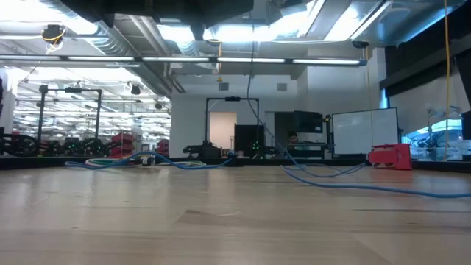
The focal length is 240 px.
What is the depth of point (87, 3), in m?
0.340
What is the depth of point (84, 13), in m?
0.353
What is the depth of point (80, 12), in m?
0.351
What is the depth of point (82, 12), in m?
0.349
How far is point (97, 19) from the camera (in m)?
0.371
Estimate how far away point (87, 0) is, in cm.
33.6
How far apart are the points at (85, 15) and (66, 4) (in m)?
0.029
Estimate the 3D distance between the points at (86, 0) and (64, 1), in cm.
2.8
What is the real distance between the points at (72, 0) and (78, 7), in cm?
1.0
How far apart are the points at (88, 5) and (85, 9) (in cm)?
0.9
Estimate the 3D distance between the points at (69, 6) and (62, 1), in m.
0.009
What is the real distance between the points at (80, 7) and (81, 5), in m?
0.005
